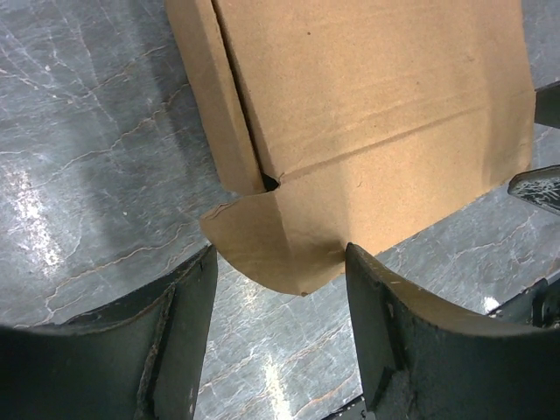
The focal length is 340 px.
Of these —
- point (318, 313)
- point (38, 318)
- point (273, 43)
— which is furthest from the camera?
point (318, 313)

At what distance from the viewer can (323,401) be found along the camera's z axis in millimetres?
241

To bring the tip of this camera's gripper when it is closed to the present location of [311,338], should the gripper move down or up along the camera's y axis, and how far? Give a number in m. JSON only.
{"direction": "down", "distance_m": 0.065}

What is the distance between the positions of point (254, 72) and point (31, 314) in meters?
0.145

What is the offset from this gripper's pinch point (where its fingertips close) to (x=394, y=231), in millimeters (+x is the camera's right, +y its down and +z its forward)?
(55, -9, 16)

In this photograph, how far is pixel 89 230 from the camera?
15.9 cm

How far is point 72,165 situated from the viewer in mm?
152

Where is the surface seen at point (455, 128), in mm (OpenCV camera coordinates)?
(86, -42, 173)

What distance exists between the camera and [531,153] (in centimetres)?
20.9

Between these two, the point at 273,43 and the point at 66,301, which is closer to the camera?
the point at 273,43

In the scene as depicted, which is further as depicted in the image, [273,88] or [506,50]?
[506,50]

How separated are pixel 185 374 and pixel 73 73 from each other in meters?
0.133

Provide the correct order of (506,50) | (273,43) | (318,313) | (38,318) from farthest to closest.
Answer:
(318,313) > (506,50) > (38,318) > (273,43)

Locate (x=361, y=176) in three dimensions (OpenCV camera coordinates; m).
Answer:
(0.033, -0.015, 0.150)

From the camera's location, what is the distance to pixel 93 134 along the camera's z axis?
0.506 feet

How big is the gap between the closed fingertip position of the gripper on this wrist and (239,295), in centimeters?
6.3

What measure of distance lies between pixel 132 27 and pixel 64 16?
2.6 cm

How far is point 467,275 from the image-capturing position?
0.968ft

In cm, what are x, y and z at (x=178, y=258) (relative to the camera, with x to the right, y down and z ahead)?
(-5.6, 2.5, 18.0)

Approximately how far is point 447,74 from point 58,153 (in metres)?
0.185

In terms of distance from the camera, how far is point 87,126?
15.3 cm

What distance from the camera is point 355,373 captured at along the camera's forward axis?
0.251m

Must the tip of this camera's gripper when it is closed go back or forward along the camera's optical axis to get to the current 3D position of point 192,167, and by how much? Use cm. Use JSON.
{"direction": "forward", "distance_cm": 2.7}

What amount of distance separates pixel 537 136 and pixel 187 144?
1.036 ft

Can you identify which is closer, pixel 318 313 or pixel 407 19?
pixel 407 19

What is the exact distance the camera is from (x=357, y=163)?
0.483 feet
